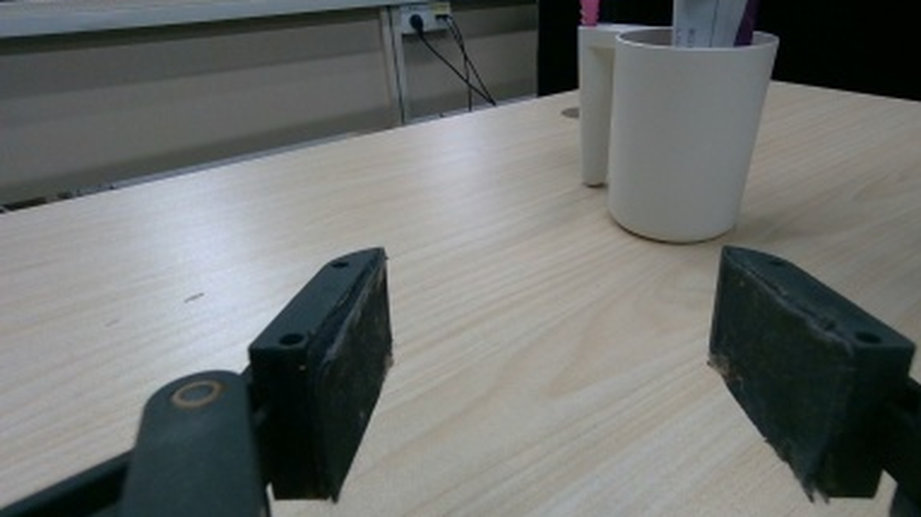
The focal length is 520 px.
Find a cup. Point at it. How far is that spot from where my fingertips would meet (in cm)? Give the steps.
Where the fingertips would meet: at (554, 277), depth ≈ 11.4 cm
Cup: at (688, 92), depth ≈ 23.2 cm
Ahead = object depth - fingertip depth = 23.2 - 11.4 = 11.8 cm
Right of the fingertips ≈ 7.0 cm
Down from the fingertips ≈ -7.5 cm
Straight-line distance = √(ahead² + right² + down²) = √(11.8² + 7.0² + (-7.5)²) = 15.6 cm
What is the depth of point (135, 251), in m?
0.289
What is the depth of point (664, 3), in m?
1.352
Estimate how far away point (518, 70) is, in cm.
193.2
